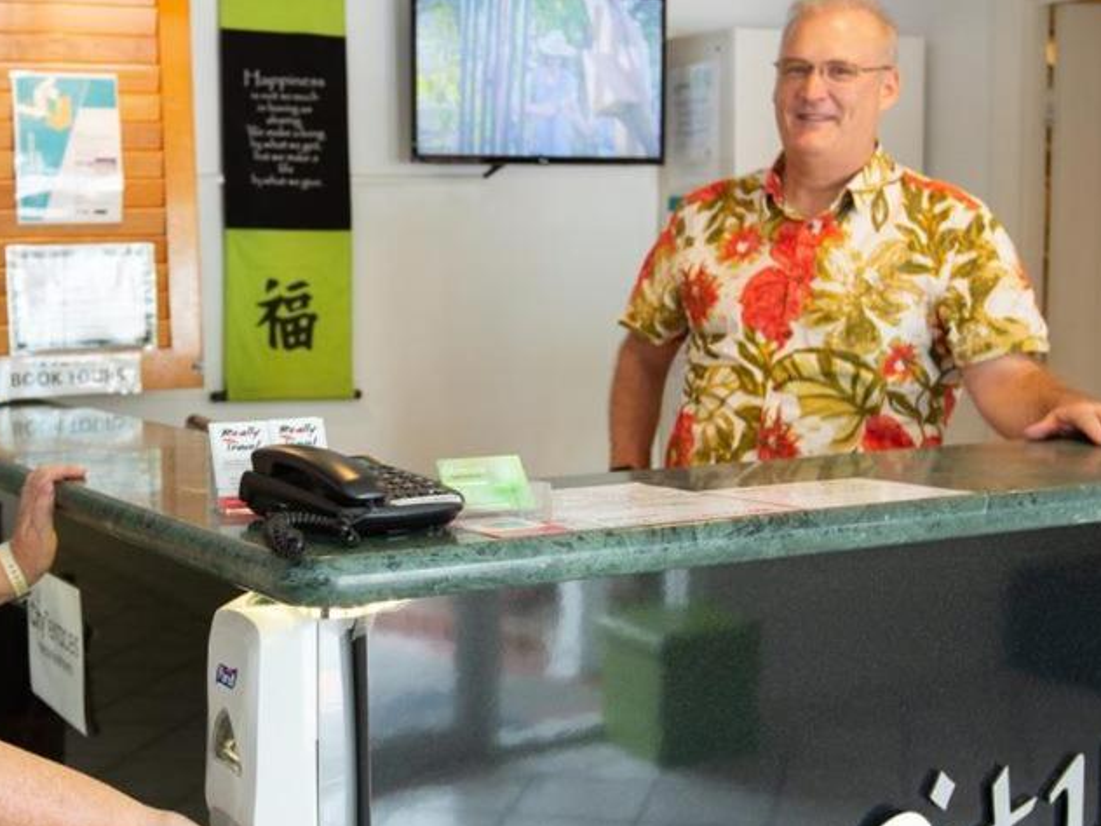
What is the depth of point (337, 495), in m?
1.415
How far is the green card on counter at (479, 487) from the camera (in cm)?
153.0
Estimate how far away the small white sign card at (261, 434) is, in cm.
167.8
